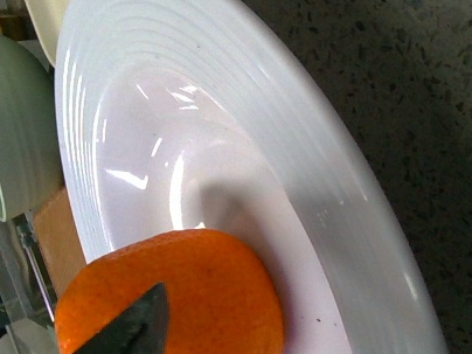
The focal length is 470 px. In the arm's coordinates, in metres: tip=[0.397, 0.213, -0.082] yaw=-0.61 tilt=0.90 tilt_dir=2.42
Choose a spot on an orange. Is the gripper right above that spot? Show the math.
Orange: pixel (226, 339)
Going straight down, the gripper lands at: (402, 254)
Error right in the picture ≈ -0.033 m
Error up in the picture ≈ -0.034 m
Picture right, in the arm's axes = (cos(yaw), sin(yaw)) = (cos(-0.61), sin(-0.61)) = (0.820, -0.573)
Picture up, in the arm's axes = (-sin(yaw), cos(yaw)) = (0.573, 0.820)
Move = error right × picture right + error up × picture up = -0.033 × (0.820, -0.573) + (-0.034) × (0.573, 0.820) = (-0.047, -0.009) m
New position = tip + move = (0.397, 0.213) + (-0.047, -0.009) = (0.350, 0.204) m
Length of the move = √((-0.047)² + (-0.009)²) = 0.048 m
Lined up (within 0.02 m)? 0.048 ≥ 0.02, so no
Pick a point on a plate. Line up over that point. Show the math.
Plate: pixel (195, 125)
Going straight down, the gripper lands at: (402, 254)
Error right in the picture ≈ -0.084 m
Error up in the picture ≈ 0.013 m
Picture right, in the arm's axes = (cos(yaw), sin(yaw)) = (cos(-0.61), sin(-0.61)) = (0.820, -0.573)
Picture up, in the arm's axes = (-sin(yaw), cos(yaw)) = (0.573, 0.820)
Move = error right × picture right + error up × picture up = -0.084 × (0.820, -0.573) + 0.013 × (0.573, 0.820) = (-0.061, 0.059) m
New position = tip + move = (0.397, 0.213) + (-0.061, 0.059) = (0.336, 0.272) m
Length of the move = √((-0.061)² + 0.059²) = 0.085 m
Lined up to begin with (within 0.02 m)? 0.085 ≥ 0.02, so no
